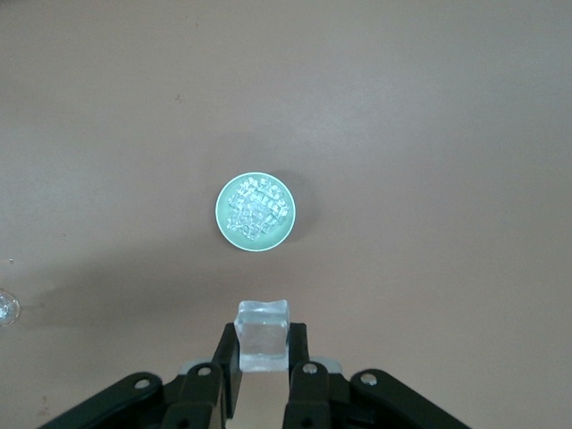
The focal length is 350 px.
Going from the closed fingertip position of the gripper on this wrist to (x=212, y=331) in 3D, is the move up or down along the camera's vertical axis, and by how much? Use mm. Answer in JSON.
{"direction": "down", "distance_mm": 162}

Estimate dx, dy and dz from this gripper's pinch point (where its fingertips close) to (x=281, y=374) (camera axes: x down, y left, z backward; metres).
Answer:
(0.251, 0.003, -0.514)

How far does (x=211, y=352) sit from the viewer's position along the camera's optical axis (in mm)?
672

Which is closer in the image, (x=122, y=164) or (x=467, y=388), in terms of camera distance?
(x=122, y=164)

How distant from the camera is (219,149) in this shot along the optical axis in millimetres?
618

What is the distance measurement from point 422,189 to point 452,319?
258 millimetres

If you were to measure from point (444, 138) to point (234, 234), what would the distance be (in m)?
0.409

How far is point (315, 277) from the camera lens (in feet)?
2.129

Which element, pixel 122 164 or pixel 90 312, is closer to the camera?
pixel 122 164

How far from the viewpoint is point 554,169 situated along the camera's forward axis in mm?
617

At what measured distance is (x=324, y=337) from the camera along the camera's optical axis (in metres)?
0.666

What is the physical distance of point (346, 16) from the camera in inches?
23.02

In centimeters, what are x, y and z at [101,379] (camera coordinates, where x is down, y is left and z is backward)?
(32.5, 37.1, -68.2)

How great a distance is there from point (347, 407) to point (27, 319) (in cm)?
78.1

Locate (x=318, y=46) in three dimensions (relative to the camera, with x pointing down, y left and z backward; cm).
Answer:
(-29.1, -5.3, -59.2)

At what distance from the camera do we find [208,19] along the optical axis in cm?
58.7

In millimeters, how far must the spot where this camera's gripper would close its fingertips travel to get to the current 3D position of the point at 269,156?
485

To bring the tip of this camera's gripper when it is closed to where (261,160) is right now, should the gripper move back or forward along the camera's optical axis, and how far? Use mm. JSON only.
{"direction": "forward", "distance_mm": 456}

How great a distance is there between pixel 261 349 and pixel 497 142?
0.631 meters

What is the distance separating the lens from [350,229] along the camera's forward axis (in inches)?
25.01

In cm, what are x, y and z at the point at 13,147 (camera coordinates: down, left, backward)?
(-12.3, 49.6, -62.0)

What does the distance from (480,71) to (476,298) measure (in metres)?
0.411

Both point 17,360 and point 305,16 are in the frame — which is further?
point 17,360

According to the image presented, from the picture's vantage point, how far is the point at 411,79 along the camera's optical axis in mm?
598

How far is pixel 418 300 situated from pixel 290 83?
465mm
